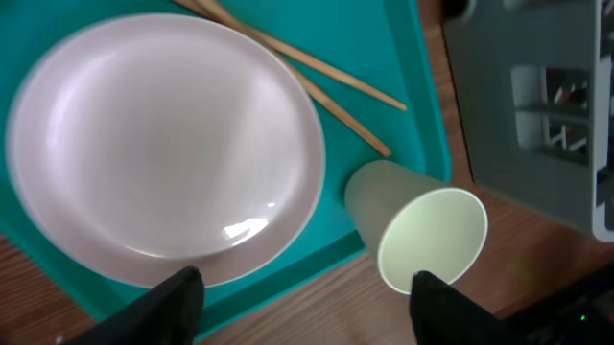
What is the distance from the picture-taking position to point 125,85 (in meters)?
0.188

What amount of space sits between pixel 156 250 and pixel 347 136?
6.62 inches

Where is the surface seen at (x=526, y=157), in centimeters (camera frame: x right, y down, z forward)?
(15.6, -1.1, 22.1)

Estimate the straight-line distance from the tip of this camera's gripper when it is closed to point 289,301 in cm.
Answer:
21.7

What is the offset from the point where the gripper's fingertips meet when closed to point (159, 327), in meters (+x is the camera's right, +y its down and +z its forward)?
(-0.032, 0.001, -0.026)

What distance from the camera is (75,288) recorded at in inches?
8.65

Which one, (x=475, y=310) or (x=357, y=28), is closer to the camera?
(x=475, y=310)

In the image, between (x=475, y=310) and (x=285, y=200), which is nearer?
(x=475, y=310)

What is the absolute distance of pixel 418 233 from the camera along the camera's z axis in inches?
8.53

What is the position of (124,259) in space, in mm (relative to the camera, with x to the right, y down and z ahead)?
(-132, 61, 221)

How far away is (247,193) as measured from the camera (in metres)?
0.235

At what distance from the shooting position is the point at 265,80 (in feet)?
0.661

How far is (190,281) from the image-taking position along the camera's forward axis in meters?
0.085

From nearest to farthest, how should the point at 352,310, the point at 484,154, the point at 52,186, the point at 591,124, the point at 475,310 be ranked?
the point at 475,310
the point at 591,124
the point at 52,186
the point at 484,154
the point at 352,310

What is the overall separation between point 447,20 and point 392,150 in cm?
10.3

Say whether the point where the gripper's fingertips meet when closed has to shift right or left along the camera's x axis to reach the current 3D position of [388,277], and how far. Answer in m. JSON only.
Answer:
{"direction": "right", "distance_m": 0.051}

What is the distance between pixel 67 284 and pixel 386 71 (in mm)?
275

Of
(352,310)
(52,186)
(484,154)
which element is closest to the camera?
(52,186)

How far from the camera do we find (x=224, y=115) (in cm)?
21.0

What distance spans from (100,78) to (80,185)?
72mm

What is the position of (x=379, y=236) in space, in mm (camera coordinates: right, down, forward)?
(42, 37, 182)

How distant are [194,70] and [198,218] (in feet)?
0.350

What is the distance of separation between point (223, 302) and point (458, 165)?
9.54 inches

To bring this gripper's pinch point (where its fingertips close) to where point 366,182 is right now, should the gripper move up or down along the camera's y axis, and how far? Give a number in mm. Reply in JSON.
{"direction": "up", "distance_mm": 27}

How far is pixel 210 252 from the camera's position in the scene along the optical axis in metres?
0.244

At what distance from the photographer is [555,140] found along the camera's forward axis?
0.668 ft

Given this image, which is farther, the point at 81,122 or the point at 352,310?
the point at 352,310
